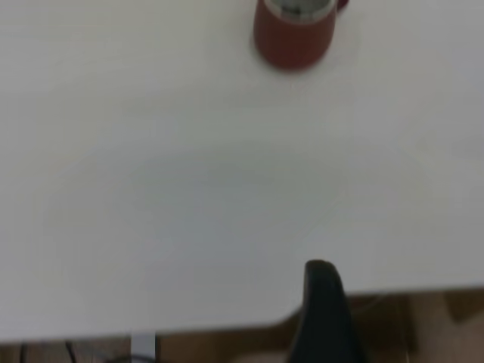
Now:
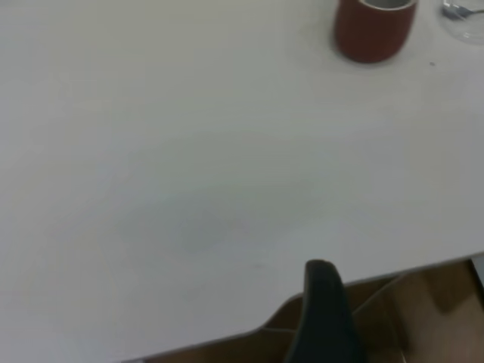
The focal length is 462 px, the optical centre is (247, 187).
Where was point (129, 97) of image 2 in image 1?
[185, 70]
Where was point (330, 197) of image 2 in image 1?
[370, 203]
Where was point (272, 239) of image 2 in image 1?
[305, 236]
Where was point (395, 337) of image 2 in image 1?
[403, 336]
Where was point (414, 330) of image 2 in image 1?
[423, 332]
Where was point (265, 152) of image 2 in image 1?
[310, 147]
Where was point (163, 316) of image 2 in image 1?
[189, 293]
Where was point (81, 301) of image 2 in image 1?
[114, 265]
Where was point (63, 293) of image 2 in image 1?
[98, 254]
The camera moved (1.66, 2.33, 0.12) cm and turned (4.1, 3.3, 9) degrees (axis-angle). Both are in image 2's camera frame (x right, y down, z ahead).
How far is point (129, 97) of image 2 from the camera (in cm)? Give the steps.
Same point in image 1: (185, 70)
Lens distortion: small
With the camera's turn undone = (185, 70) rotated by (-4.1, -3.3, -9) degrees = (144, 117)
Shift in y = 117 - 97 = 20 px
Pixels from centre = 117 - 187 = -70 px
Depth = (focal length * move down - pixels from centre * move ahead) / shift = (462 * 2.33 - (-70) * 0.12) / 20 = (1076.46 - (-8.4)) / 20 = 1084.86 / 20 = 54.2 cm
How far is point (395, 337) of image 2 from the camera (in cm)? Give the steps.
Same point in image 1: (403, 336)
Lens distortion: small
With the camera's turn undone = (403, 336) rotated by (-4.1, -3.3, -9) degrees = (401, 345)
Shift in y = 345 - 337 = 8 px, too small to triangulate
Estimated depth ~ 120.3 cm
